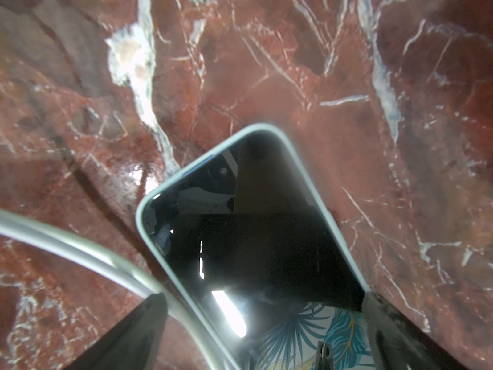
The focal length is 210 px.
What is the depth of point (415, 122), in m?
0.095
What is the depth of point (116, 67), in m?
0.091
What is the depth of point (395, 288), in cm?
10.8
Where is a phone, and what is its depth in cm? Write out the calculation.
Position in the image: (241, 235)
Edges: (195, 160), (321, 341)
Apparent size = √((321 − 195)² + (341 − 160)²) = 221 px
Actual size ≈ 10.9 cm
Depth = focal length × actual size / apparent size = 210 × 10.9 / 221 = 10.4 cm
